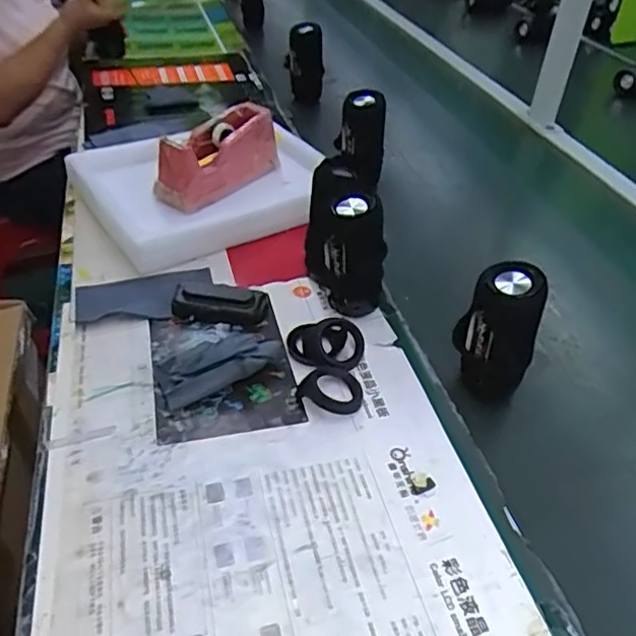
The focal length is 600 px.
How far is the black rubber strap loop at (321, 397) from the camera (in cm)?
61.2
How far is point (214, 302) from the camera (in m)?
0.691
